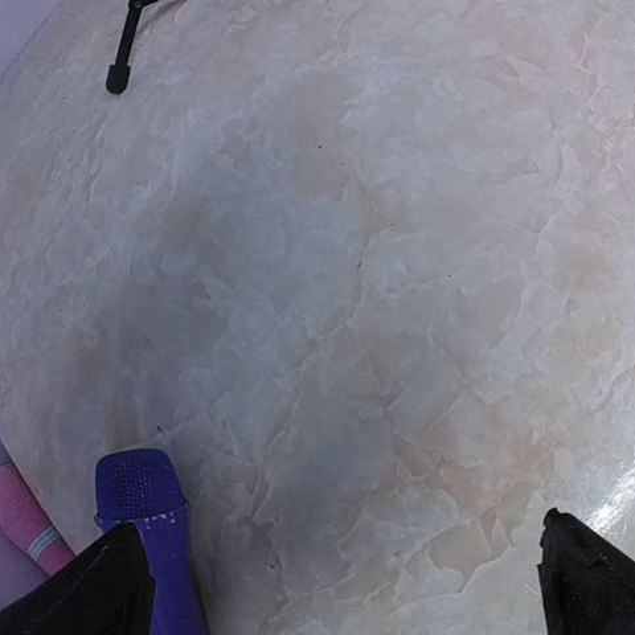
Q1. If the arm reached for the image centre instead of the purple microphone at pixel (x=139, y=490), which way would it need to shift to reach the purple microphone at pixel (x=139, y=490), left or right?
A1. left

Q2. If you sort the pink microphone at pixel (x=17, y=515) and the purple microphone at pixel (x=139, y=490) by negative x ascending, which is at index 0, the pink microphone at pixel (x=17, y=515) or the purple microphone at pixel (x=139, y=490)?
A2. the purple microphone

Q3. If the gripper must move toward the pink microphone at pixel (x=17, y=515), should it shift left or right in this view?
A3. left

